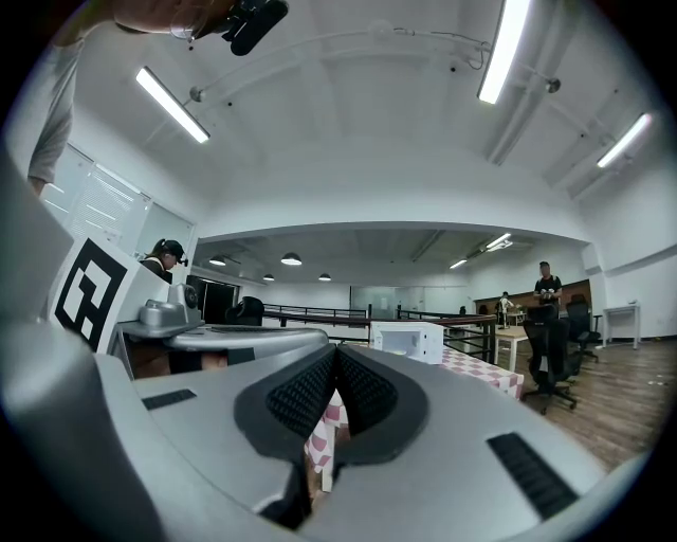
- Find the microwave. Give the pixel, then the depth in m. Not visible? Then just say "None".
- (407, 342), 1.13 metres
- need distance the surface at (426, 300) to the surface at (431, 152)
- 5.26 metres
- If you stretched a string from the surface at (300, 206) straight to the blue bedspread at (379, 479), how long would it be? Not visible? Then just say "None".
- None
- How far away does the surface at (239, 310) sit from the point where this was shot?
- 1.10 metres
